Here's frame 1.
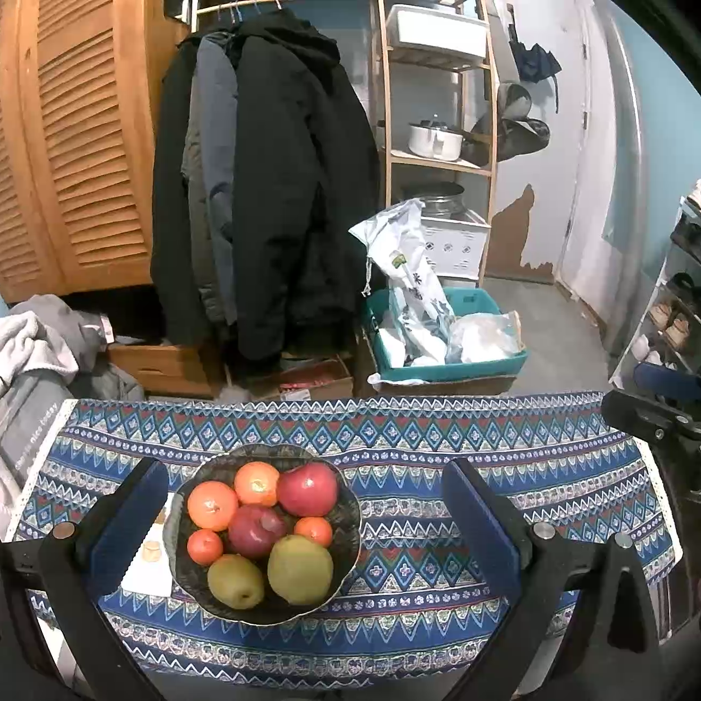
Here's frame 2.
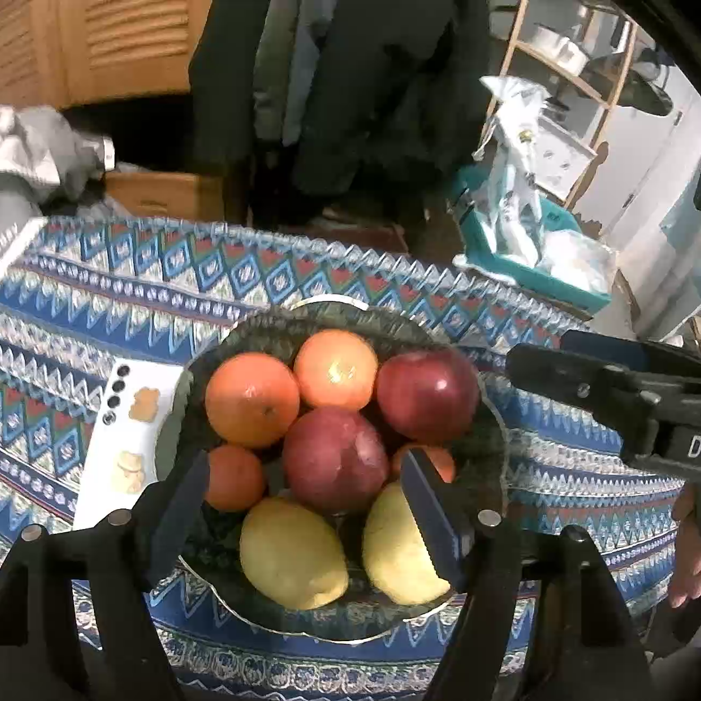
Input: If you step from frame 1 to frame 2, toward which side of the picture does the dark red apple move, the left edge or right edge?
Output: right edge
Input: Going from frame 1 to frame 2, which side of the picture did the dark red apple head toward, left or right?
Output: right
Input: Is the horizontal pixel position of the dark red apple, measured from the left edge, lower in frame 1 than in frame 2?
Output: yes
